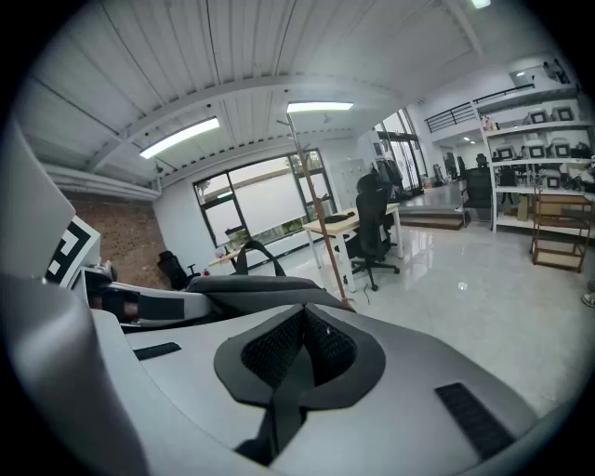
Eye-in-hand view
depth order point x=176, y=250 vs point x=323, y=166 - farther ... point x=323, y=166
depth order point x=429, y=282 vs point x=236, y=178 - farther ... point x=236, y=178
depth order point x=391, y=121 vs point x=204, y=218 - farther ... point x=391, y=121
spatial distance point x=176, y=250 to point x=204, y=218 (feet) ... 3
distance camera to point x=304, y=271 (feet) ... 7
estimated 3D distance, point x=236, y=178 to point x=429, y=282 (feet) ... 13
